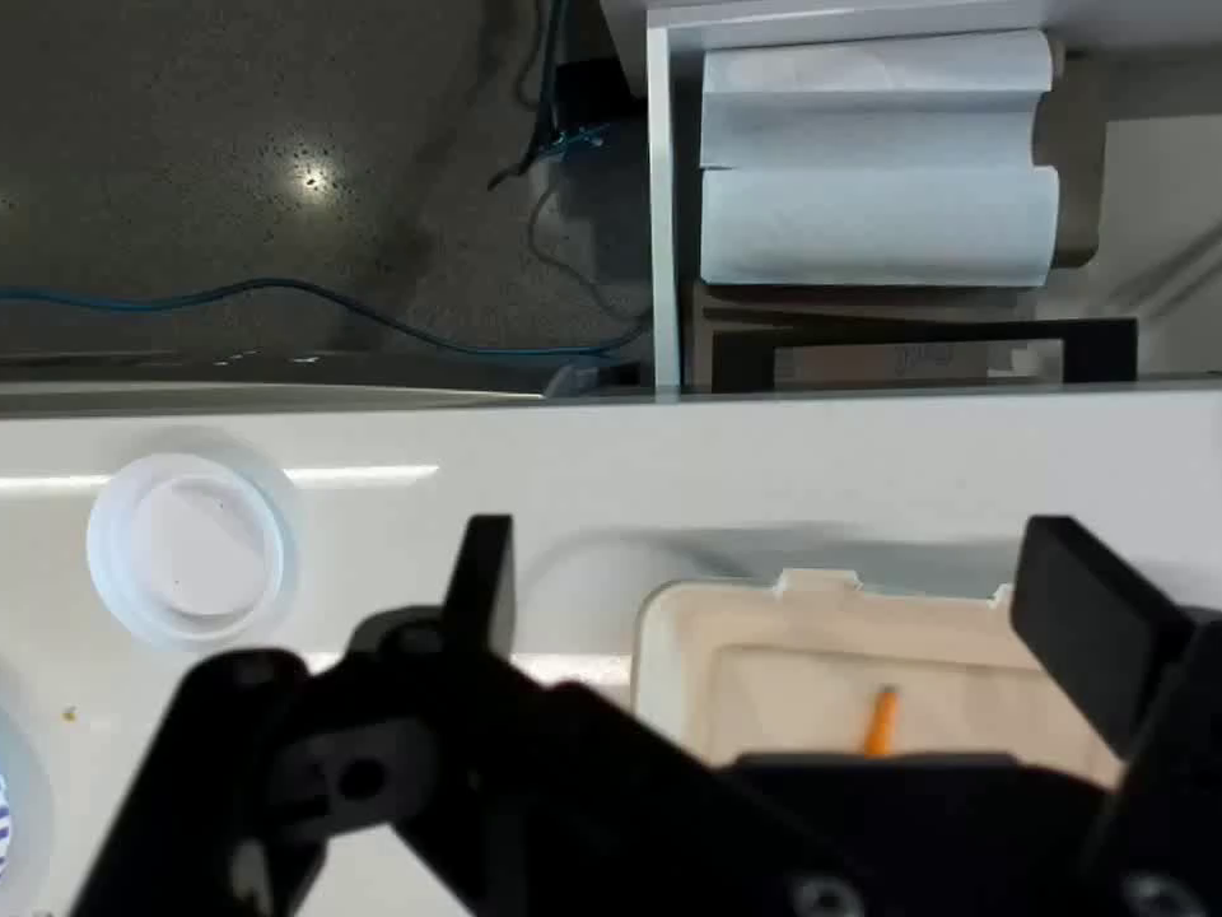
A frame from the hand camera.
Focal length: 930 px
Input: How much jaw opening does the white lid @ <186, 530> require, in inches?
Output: Around 3.7 inches.
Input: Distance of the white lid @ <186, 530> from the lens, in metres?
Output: Around 0.443 metres.
